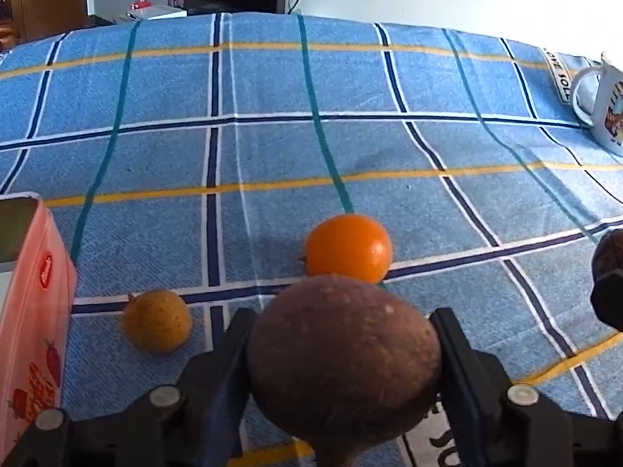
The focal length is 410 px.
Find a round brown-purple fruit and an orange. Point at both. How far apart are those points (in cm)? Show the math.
Round brown-purple fruit: at (344, 367), depth ≈ 8.2 cm
Orange: at (347, 248), depth ≈ 17.7 cm
Gap across the image ≈ 1.8 cm
Depth gap = 17.7 − 8.2 = 9.5 cm
Straight-line distance = √(gap across the image² + depth gap²) = √(1.8² + 9.5²) = 9.7 cm
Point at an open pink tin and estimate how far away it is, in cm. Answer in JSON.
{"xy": [24, 311], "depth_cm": 11.0}
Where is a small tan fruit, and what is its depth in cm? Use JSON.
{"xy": [154, 319], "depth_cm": 13.9}
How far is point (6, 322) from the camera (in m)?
0.096
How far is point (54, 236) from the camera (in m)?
0.148
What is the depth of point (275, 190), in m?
0.242
